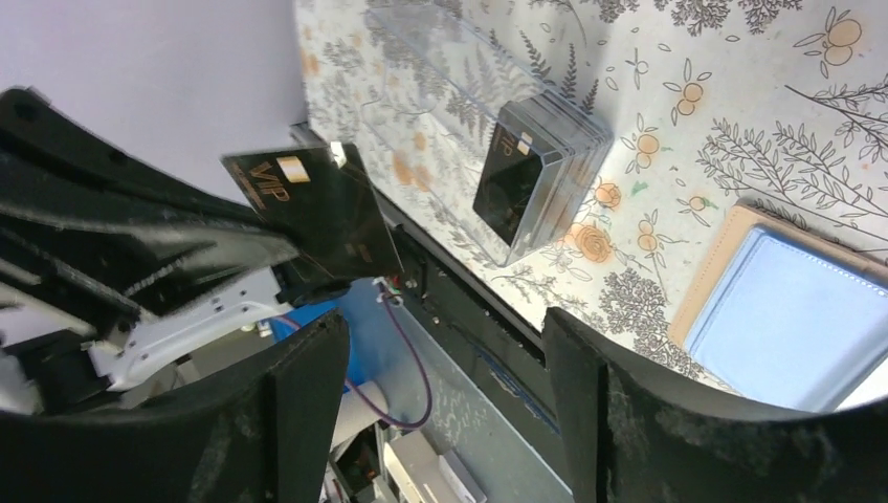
Q: How far laterally do the gripper fingers have to travel to be aligned with the black VIP card located at (306, 188)?
A: About 5.7 centimeters to the left, I think.
Q: If the hand keeps moving straight where it points, how far until the fingertips are level with the black VIP card located at (306, 188)?
A: Around 5.9 centimeters to go.
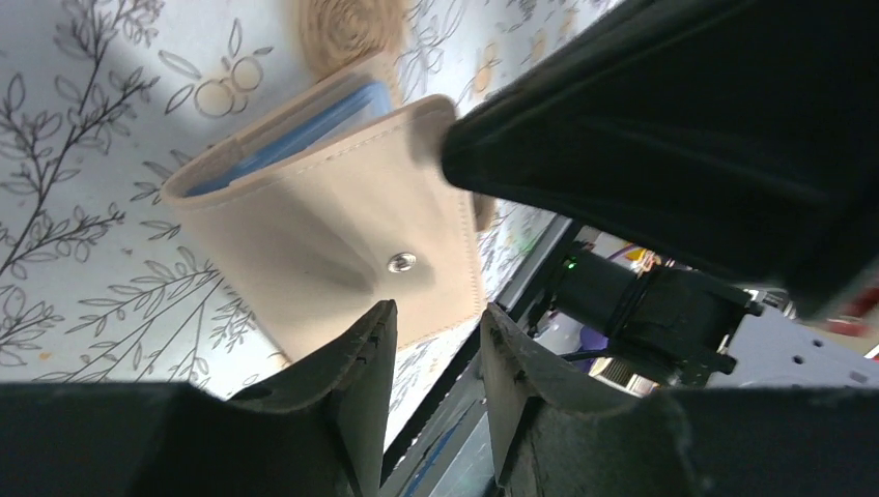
Q: How far laterally do the gripper fingers have to travel to be aligned with the card holder located at (337, 232)?
A: About 2.7 centimeters to the left, I think.
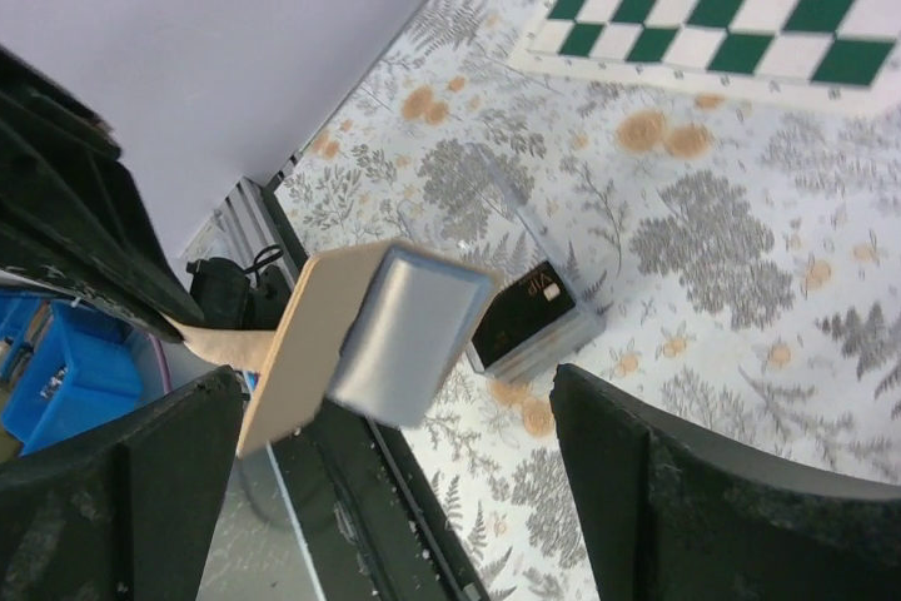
Q: How far laterally do the gripper fingers have to travel to be aligned with the thin black credit card located at (532, 303)?
A: About 10.3 centimeters to the right, I think.
